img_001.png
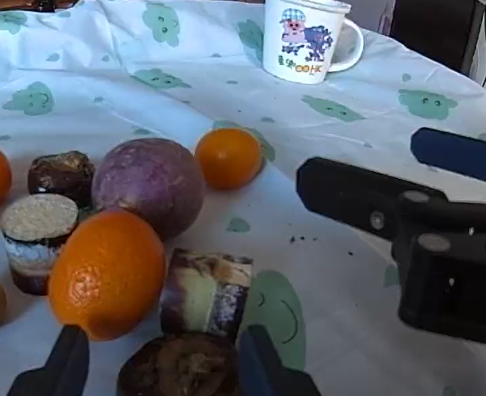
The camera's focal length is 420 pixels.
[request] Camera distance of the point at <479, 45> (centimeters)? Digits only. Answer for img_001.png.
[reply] 143.8
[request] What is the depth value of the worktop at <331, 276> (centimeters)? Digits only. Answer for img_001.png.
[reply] 19.3
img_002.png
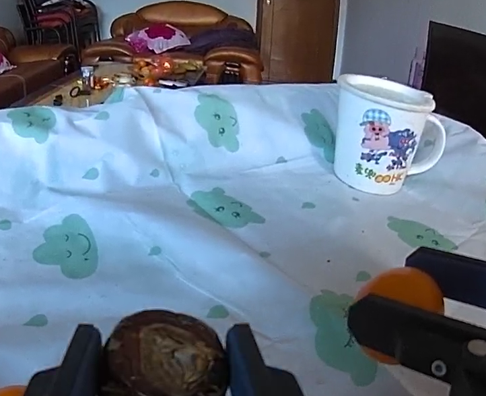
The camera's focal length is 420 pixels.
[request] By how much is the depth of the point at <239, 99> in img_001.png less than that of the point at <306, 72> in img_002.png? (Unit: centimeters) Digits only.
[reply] 393.7
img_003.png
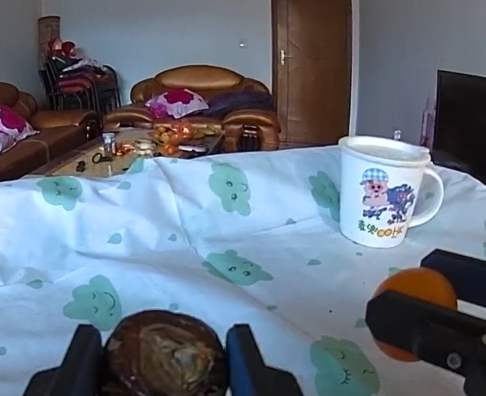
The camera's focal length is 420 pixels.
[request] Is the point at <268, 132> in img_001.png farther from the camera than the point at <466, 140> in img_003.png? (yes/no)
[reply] No.
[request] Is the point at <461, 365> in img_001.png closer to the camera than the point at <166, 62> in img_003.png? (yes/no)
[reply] Yes.
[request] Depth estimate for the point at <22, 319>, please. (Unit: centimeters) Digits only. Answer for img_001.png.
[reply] 13.9
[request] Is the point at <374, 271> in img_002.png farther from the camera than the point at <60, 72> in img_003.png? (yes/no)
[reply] No.
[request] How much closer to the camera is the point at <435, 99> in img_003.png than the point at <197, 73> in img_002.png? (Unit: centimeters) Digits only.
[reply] 34.5
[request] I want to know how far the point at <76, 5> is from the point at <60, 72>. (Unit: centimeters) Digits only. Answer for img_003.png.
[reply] 91.9
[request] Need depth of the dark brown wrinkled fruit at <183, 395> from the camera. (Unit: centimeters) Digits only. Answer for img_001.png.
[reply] 10.9
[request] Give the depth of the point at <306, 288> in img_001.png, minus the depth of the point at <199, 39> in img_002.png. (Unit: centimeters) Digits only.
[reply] -320.1
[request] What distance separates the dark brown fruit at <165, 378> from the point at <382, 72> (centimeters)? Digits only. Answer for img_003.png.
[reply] 400.2
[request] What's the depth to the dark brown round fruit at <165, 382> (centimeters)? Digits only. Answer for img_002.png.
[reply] 9.6
